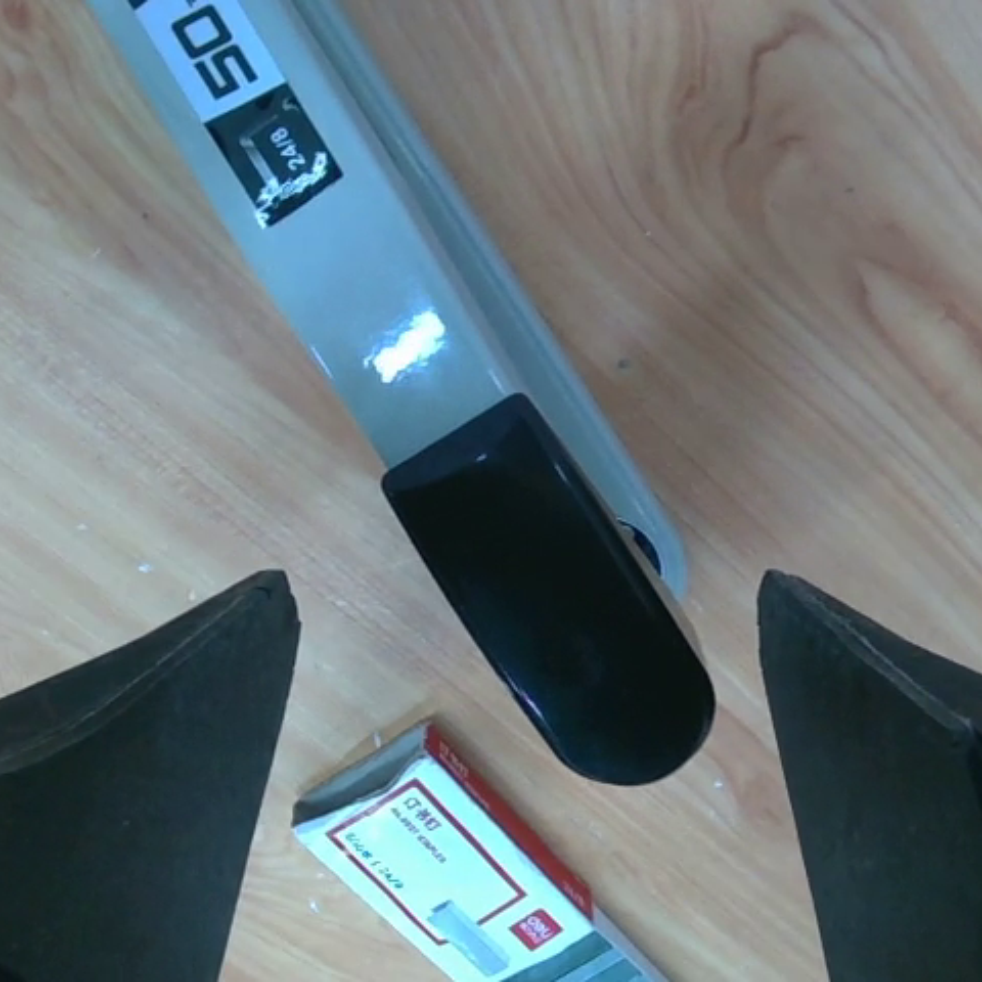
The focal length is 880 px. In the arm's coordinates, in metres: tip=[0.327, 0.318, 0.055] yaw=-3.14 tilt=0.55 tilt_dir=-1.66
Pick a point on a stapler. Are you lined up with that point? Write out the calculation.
Stapler: at (385, 287)
Going straight down, the gripper lands at: (492, 592)
Offset right in the image ≈ -0.013 m
Offset up in the image ≈ 0.052 m
Image right, in the arm's axes = (cos(yaw), sin(yaw)) = (cos(-3.14), sin(-3.14)) = (-1.000, -0.002)
Image up, in the arm's axes = (-sin(yaw), cos(yaw)) = (0.002, -1.000)
Move = offset right × image right + offset up × image up = -0.013 × (-1.000, -0.002) + 0.052 × (0.002, -1.000) = (0.013, -0.052) m
Target = tip + move = (0.327, 0.318) + (0.013, -0.052) = (0.340, 0.266) m
Distance to move = √(0.013² + (-0.052)²) = 0.054 m
Lined up (within 0.02 m)? 0.054 ≥ 0.02, so no
